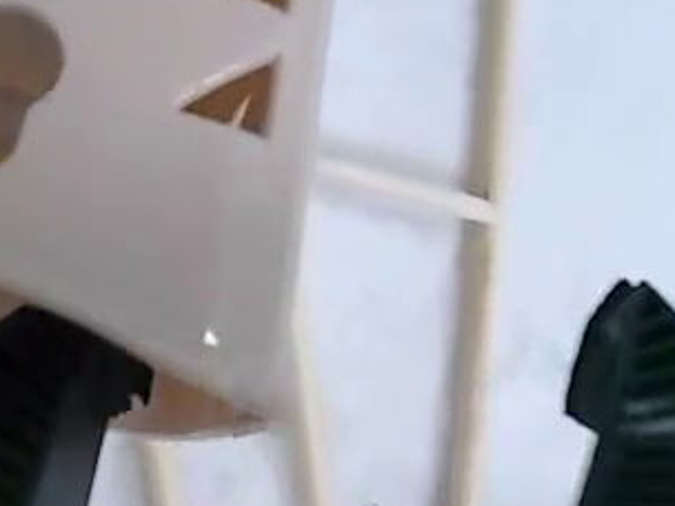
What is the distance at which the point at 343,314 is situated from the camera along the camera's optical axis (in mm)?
193

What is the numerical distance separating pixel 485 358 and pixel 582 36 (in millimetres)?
74

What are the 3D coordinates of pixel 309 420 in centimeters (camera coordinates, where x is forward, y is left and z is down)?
(18.8, 0.5, 3.1)

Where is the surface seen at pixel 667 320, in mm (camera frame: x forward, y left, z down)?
(120, -37, 7)

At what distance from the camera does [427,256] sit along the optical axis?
200 millimetres

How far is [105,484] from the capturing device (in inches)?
6.84

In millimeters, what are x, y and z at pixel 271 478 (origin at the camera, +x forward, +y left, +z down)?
(184, 12, 40)

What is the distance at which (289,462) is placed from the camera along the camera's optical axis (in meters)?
0.185

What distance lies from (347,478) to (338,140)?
0.064 meters

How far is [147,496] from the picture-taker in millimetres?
176

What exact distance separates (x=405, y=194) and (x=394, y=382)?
37 millimetres

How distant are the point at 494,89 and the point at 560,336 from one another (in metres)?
0.051

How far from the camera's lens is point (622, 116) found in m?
0.220

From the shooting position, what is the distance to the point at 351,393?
0.191 meters

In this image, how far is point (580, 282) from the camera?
211 mm

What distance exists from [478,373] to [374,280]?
0.088 feet

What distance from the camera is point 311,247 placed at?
0.633 ft
